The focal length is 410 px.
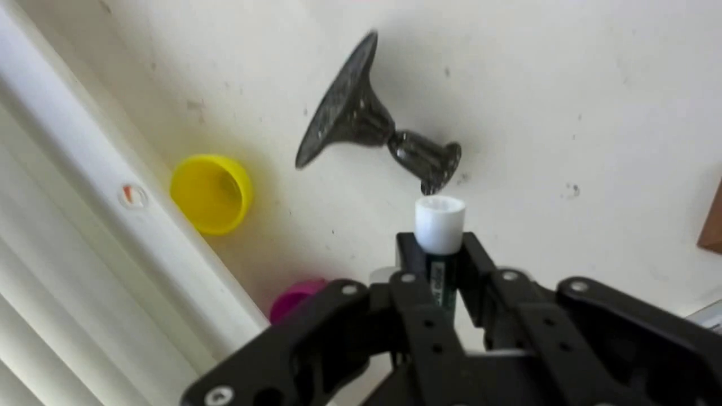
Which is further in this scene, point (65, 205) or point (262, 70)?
point (262, 70)

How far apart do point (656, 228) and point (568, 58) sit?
0.442ft

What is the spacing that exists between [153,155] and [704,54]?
39.3cm

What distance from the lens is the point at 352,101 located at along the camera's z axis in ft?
0.803

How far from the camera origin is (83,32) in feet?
1.048

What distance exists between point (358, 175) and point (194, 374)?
180mm

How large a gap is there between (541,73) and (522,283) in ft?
0.646

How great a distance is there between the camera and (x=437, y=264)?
0.514ft

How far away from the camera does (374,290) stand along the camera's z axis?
0.427 feet

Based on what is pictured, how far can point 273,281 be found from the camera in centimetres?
36.0

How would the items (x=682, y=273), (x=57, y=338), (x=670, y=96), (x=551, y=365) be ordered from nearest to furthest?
(x=551, y=365) → (x=57, y=338) → (x=670, y=96) → (x=682, y=273)

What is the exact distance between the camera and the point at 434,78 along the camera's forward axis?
0.285 meters

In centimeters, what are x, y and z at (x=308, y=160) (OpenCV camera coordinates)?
(-3.5, -2.8, 25.6)

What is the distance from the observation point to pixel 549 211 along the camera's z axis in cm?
29.9

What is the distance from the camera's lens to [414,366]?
0.084 m

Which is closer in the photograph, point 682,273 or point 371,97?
point 371,97

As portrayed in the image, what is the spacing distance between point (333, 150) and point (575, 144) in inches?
6.70

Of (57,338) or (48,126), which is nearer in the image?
(57,338)

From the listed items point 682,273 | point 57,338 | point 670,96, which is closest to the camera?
point 57,338

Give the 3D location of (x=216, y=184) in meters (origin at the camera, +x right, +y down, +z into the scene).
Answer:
(-0.118, -0.017, 0.330)

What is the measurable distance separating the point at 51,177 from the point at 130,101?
0.094 meters

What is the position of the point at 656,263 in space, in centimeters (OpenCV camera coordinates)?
(20.9, 4.2, 29.7)

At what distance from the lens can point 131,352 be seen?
9.78 inches
